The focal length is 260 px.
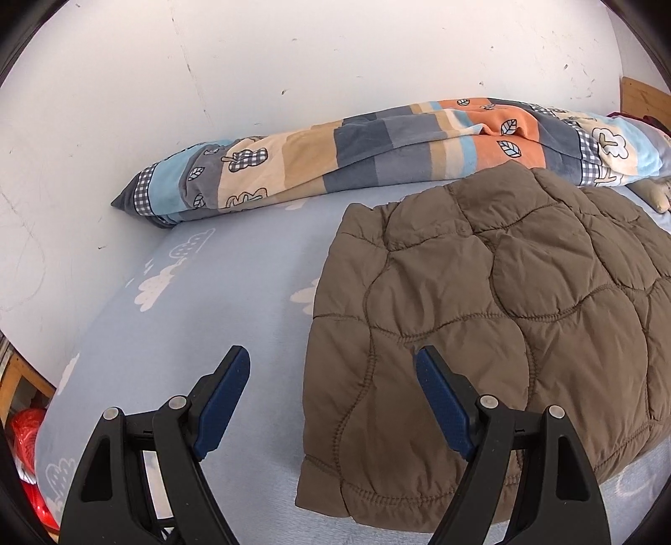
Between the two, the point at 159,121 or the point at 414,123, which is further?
the point at 159,121

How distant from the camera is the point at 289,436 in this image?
18.8 cm

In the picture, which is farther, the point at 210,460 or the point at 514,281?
the point at 210,460

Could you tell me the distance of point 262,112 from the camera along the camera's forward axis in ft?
2.703

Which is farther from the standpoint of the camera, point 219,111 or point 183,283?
point 219,111

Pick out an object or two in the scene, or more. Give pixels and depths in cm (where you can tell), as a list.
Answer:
- rolled patchwork blanket (377, 142): 45.2 cm
- light blue cloud-print bed sheet (217, 301): 35.3 cm
- brown quilted jacket (503, 319)
- white wall (209, 63)

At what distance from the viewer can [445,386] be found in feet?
0.259

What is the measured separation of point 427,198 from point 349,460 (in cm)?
23.5

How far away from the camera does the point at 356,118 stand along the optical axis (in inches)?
28.75

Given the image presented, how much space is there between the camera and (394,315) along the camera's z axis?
16.8 centimetres

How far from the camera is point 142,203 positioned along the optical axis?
20.81 inches

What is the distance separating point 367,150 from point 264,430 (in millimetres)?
484

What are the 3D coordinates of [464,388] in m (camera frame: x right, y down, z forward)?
(0.045, 0.037, 0.075)

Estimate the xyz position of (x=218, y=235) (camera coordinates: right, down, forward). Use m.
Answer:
(-0.256, -0.099, 0.527)

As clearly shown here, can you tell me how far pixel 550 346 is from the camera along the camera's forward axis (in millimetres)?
99

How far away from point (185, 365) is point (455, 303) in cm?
30.2

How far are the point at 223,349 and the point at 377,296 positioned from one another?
203 millimetres

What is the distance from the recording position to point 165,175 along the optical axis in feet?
1.684
